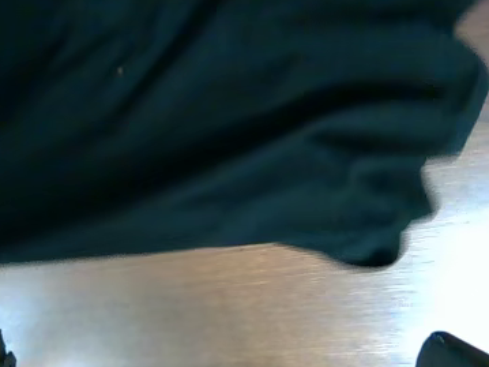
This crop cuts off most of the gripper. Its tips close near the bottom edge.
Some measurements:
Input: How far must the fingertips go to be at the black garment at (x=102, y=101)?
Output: 316 mm.
